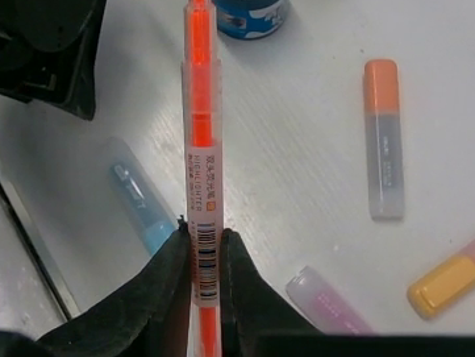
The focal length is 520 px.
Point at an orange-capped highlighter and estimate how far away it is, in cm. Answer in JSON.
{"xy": [382, 138], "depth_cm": 36.7}
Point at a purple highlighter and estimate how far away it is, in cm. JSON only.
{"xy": [326, 302], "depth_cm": 33.8}
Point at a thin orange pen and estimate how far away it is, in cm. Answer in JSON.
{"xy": [199, 62], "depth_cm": 12.9}
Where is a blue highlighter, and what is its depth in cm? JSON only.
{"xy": [138, 207], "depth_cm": 35.7}
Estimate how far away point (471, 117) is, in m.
0.382
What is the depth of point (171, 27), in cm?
41.6
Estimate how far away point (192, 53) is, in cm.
12.9
